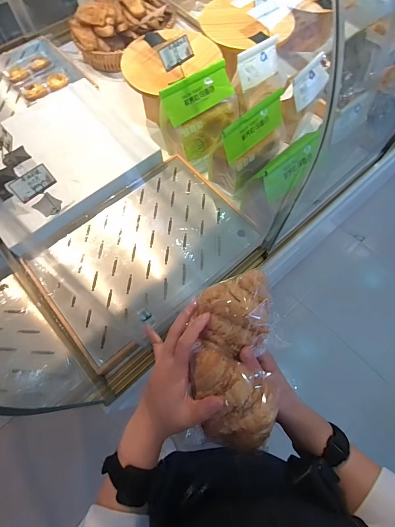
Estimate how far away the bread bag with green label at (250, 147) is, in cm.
77.4
